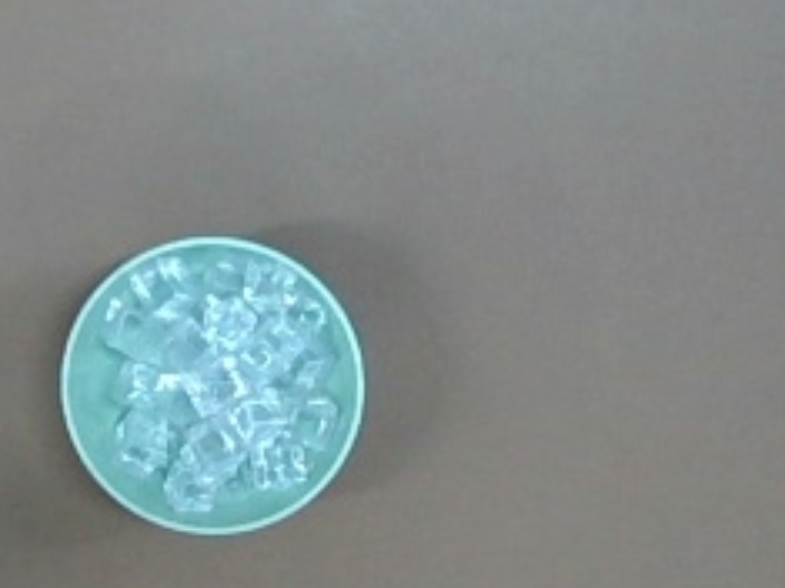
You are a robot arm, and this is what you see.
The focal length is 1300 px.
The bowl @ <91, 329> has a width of 5.3 in.
